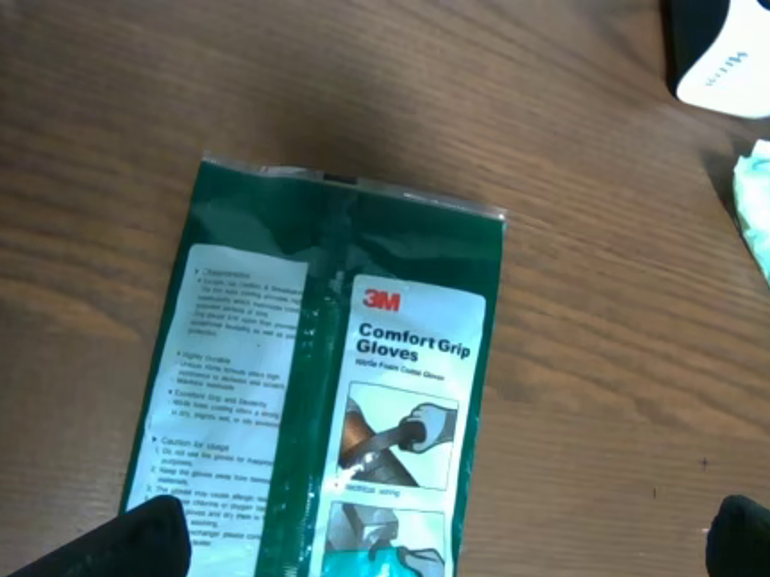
If every pixel's x is replaced by image width minus x, does the packet @ column 309, row 426 then sit to the left or right of the white barcode scanner?
Right
Which would a vertical shutter slit moving right-to-left across the frame expose last, the white barcode scanner or the packet @ column 309, row 426?
The packet
